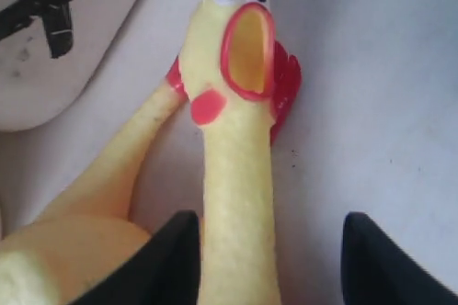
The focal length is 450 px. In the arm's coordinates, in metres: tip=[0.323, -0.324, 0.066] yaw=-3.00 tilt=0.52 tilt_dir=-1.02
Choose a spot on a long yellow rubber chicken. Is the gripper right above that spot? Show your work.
Long yellow rubber chicken: pixel (226, 58)
Spot straight below the gripper: (311, 217)
Gap right in the picture ≈ -0.023 m
Gap up in the picture ≈ 0.059 m
Picture right, in the arm's axes = (cos(yaw), sin(yaw)) = (cos(-3.00), sin(-3.00)) = (-0.990, -0.141)
Picture up, in the arm's axes = (-sin(yaw), cos(yaw)) = (0.141, -0.990)
Move = gap right × picture right + gap up × picture up = -0.023 × (-0.990, -0.141) + 0.059 × (0.141, -0.990) = (0.031, -0.055) m
Target = tip + move = (0.323, -0.324) + (0.031, -0.055) = (0.354, -0.379) m
Distance to move = √(0.031² + (-0.055)²) = 0.063 m
Lined up (within 0.02 m)? 0.063 ≥ 0.02, so no
